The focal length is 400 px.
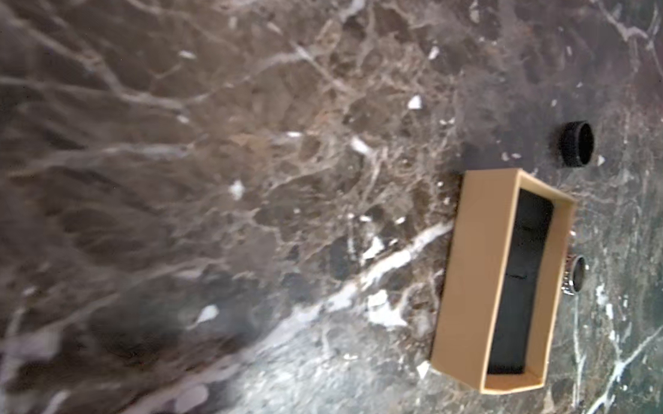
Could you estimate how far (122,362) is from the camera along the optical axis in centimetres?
9.8

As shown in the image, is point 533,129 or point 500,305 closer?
point 500,305

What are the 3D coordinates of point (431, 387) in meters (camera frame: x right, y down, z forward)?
(0.041, 0.070, 0.157)

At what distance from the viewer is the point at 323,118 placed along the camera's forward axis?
4.93 inches

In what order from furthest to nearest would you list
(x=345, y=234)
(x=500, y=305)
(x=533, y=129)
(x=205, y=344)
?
1. (x=533, y=129)
2. (x=500, y=305)
3. (x=345, y=234)
4. (x=205, y=344)

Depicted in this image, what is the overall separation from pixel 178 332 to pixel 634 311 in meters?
0.325

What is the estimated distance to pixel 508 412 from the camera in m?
0.189

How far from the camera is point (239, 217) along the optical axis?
0.112m

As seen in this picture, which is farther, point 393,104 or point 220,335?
point 393,104

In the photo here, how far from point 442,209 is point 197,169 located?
92 millimetres

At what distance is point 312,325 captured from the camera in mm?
125

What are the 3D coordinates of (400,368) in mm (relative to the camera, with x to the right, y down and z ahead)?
(27, 58, 147)

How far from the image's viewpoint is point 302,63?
0.396ft

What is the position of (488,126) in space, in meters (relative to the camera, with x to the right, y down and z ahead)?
(0.068, -0.032, 0.170)

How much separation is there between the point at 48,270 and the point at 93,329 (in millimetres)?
15

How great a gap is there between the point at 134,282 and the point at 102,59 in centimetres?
4.6

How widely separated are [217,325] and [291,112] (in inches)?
2.31

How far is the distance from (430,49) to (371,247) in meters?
0.071

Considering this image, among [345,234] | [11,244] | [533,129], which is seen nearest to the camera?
[11,244]

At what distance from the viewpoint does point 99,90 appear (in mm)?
95

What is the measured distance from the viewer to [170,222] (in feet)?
0.337

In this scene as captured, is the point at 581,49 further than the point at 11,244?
Yes

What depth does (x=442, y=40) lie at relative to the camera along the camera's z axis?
15.2cm
